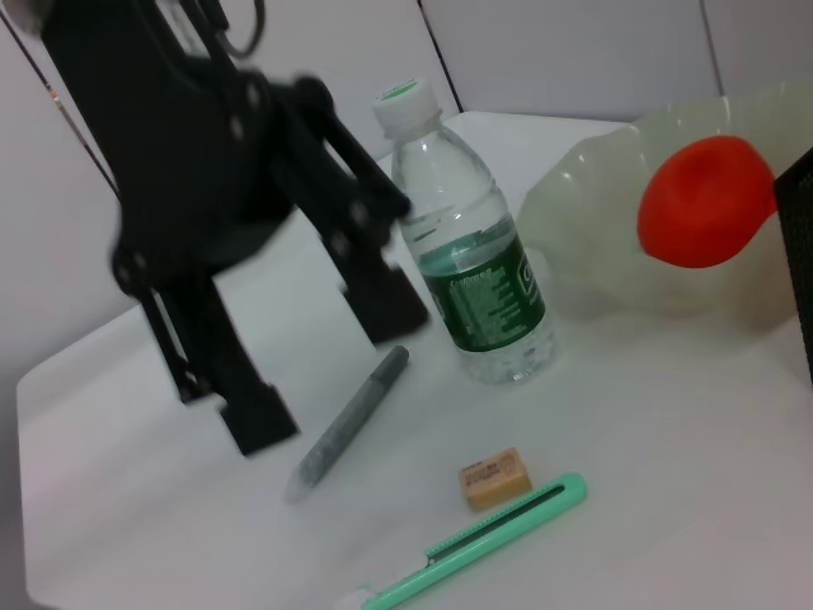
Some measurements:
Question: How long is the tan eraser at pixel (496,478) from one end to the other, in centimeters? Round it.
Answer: About 3cm, I think.

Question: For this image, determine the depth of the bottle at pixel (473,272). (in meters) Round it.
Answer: Somewhere near 0.41m.

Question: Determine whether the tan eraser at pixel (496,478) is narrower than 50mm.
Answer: yes

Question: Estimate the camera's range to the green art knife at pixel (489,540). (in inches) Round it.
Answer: Somewhere near 14in.

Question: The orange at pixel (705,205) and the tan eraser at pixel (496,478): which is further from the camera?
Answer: The orange is deeper.

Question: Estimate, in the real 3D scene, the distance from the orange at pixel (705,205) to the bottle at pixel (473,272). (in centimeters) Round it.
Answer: Roughly 14cm in a straight line.

